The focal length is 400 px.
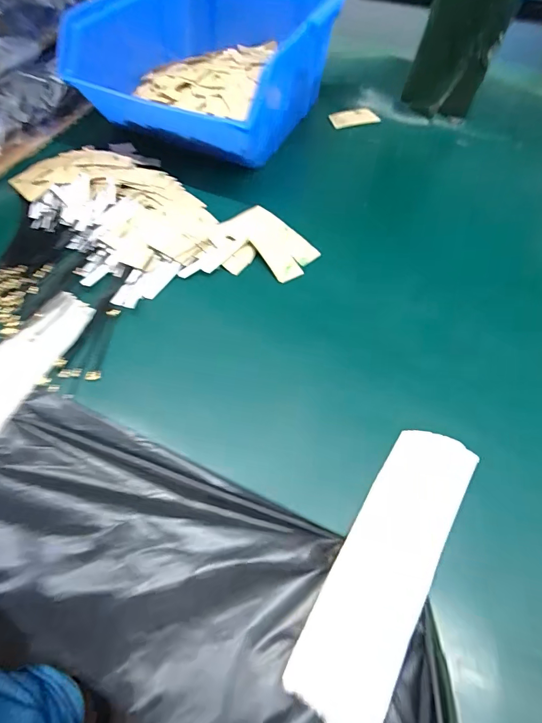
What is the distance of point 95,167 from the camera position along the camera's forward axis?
198mm

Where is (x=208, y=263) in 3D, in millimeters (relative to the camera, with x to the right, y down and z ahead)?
(-32, -48, 180)

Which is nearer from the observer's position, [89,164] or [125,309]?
[125,309]

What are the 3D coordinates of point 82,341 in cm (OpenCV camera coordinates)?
(-7.8, -1.0, 15.2)

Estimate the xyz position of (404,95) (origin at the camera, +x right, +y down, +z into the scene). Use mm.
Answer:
(83, -177, 255)

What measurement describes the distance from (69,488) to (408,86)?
0.30m

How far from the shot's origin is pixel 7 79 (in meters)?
0.18

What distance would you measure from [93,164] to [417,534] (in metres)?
0.23

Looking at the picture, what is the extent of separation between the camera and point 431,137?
25.9 cm

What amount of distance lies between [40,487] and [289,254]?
140mm

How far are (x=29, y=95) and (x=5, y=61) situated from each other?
0.99 inches

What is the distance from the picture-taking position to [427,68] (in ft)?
0.80

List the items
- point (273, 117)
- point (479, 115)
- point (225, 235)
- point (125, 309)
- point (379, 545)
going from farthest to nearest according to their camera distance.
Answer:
point (479, 115)
point (273, 117)
point (225, 235)
point (125, 309)
point (379, 545)

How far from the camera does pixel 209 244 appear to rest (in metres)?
0.18

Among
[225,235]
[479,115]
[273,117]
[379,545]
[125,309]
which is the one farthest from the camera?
[479,115]

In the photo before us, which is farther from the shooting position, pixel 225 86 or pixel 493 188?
pixel 493 188

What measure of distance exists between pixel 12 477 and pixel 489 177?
299 mm

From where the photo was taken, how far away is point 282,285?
0.18 m

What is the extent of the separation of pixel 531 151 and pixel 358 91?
0.374 ft

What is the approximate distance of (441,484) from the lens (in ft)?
0.47

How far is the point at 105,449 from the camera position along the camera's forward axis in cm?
13.4

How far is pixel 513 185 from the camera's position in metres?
0.26

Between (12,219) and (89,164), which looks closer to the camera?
(89,164)
